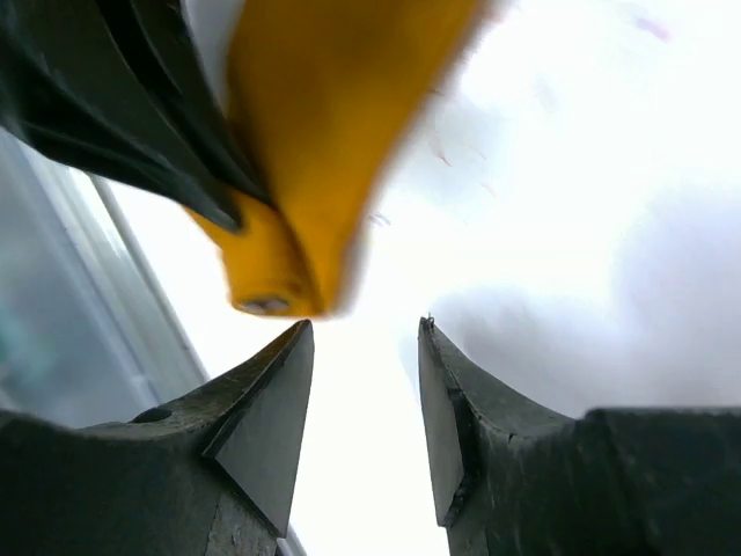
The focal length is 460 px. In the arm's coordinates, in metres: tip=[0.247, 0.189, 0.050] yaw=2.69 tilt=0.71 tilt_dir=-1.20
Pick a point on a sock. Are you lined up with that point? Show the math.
Sock: at (314, 152)
Spot straight below the gripper: (424, 285)
Error right in the picture ≈ -0.047 m
Error up in the picture ≈ 0.049 m
Picture right, in the arm's axes = (cos(yaw), sin(yaw)) = (cos(2.69), sin(2.69)) = (-0.900, 0.436)
Picture up, in the arm's axes = (-sin(yaw), cos(yaw)) = (-0.436, -0.900)
Move = error right × picture right + error up × picture up = -0.047 × (-0.900, 0.436) + 0.049 × (-0.436, -0.900) = (0.021, -0.065) m
New position = tip + move = (0.247, 0.189) + (0.021, -0.065) = (0.268, 0.124) m
Length of the move = √(0.021² + (-0.065)²) = 0.068 m
Lined up (within 0.02 m)? 0.068 ≥ 0.02, so no
